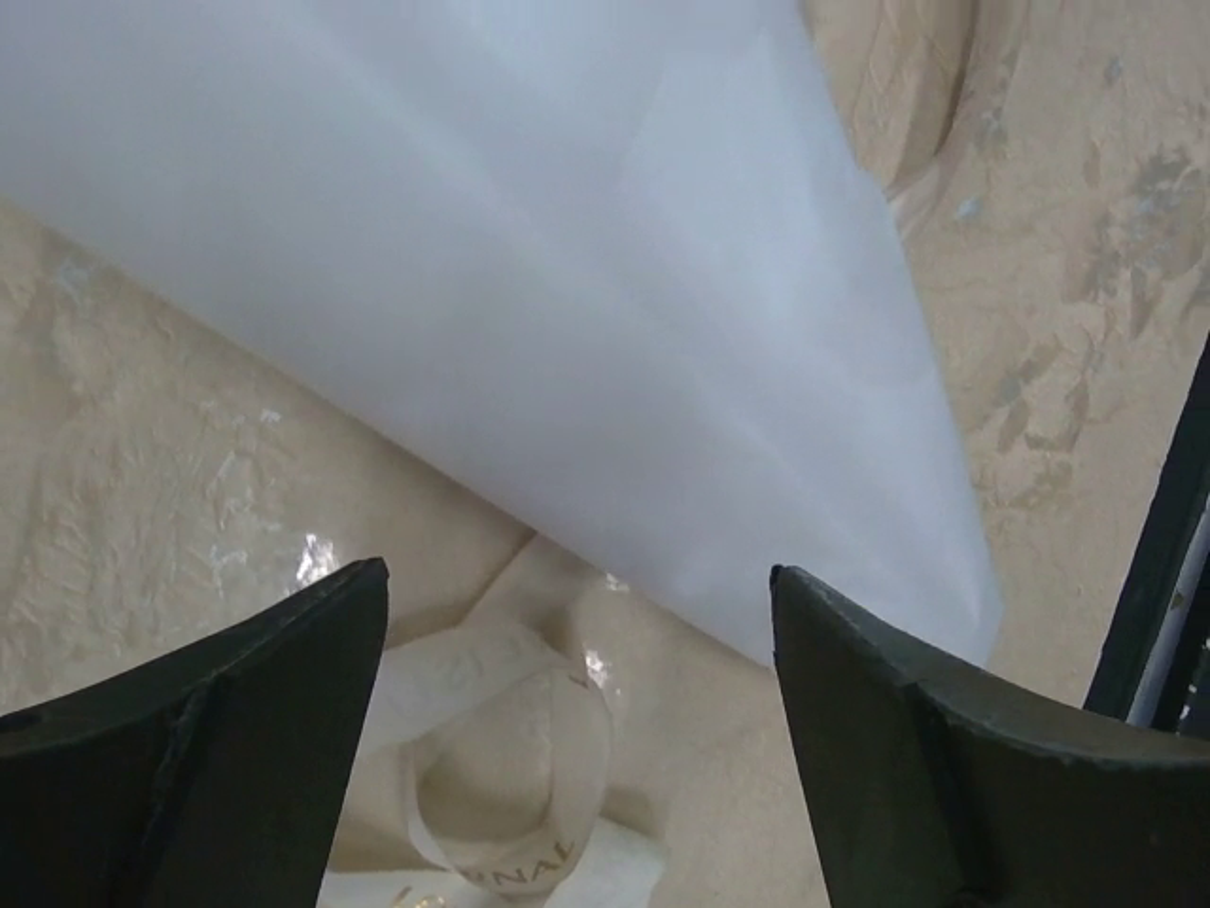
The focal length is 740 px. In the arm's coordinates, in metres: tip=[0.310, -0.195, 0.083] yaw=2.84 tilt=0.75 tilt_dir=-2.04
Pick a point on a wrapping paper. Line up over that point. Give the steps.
Wrapping paper: at (611, 288)
Where the gripper would land: (557, 538)
Error right in the picture ~ 0.007 m
Error up in the picture ~ 0.058 m
Picture right, in the arm's axes = (cos(yaw), sin(yaw)) = (cos(2.84), sin(2.84)) = (-0.955, 0.297)
Picture up, in the arm's axes = (-sin(yaw), cos(yaw)) = (-0.297, -0.955)
Move = error right * picture right + error up * picture up = 0.007 * (-0.955, 0.297) + 0.058 * (-0.297, -0.955) = (-0.024, -0.053) m
Goal = tip + move = (0.310, -0.195) + (-0.024, -0.053) = (0.286, -0.248) m
Distance to move = sqrt((-0.024)**2 + (-0.053)**2) = 0.058 m
Lined up to begin with (within 0.02 m)? 0.058 >= 0.02, so no
